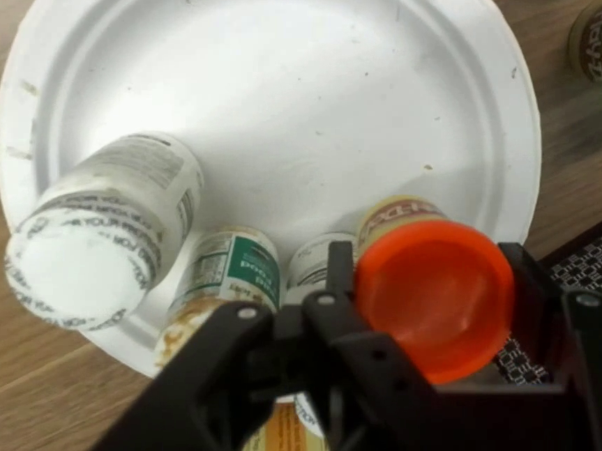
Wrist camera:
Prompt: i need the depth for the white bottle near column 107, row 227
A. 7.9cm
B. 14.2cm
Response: B

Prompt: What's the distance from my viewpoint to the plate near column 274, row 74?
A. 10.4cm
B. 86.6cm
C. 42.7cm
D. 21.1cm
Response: D

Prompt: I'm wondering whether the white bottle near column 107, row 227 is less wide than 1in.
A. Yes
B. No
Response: B

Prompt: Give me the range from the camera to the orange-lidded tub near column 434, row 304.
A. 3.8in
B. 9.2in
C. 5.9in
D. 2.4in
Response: C

